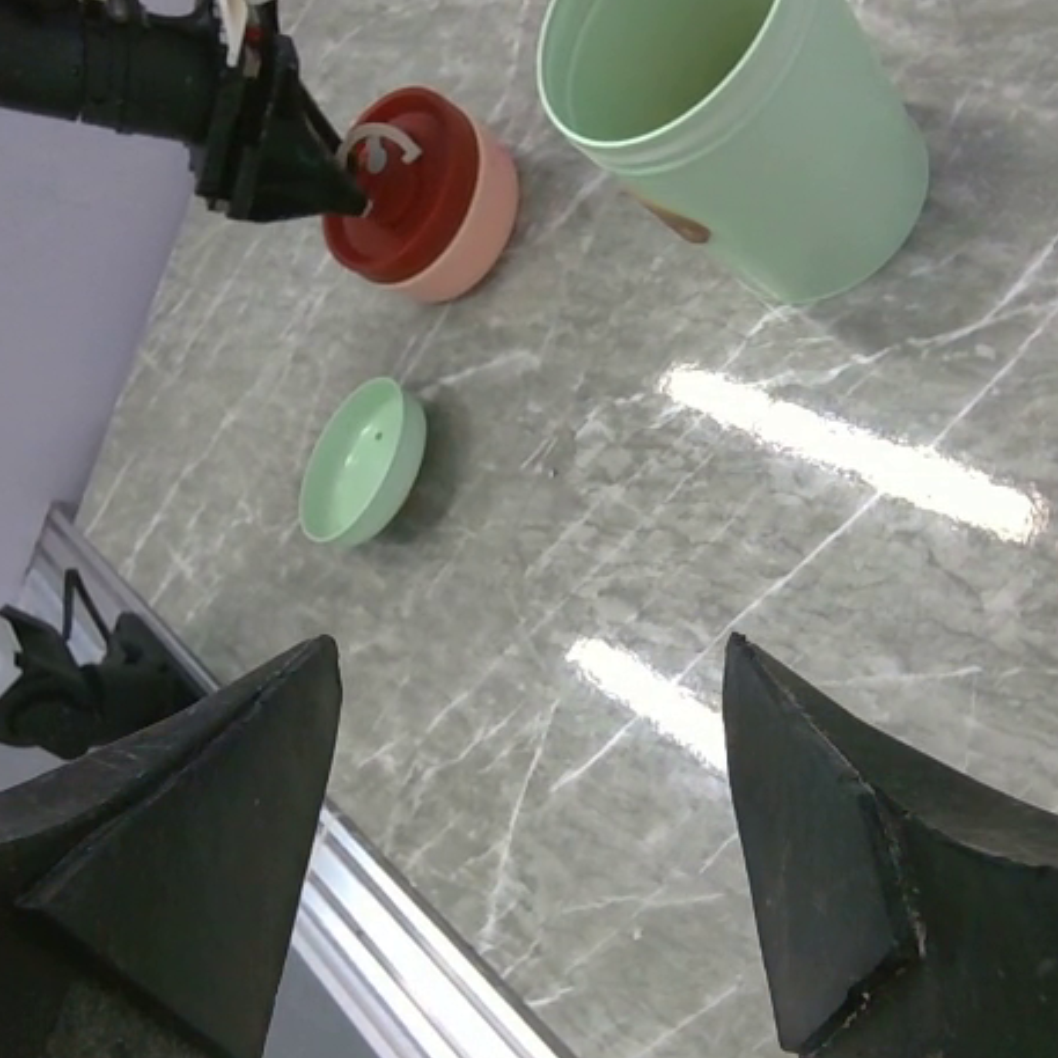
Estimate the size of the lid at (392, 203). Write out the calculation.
Physical size ≈ 10.9 cm
Edge pixels: (359, 271), (444, 101)
Apparent size = √((444 - 359)² + (271 - 101)²) = 190 px
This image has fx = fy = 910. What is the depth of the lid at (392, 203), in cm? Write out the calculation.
Depth = focal length · physical size / apparent size = 910 · 10.9 / 190 = 52.2 cm
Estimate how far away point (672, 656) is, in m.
0.454
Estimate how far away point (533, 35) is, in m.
0.578
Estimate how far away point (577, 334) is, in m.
0.521
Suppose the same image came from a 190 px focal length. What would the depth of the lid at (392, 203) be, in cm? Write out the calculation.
Depth = focal length · physical size / apparent size = 190 · 10.9 / 190 = 10.9 cm
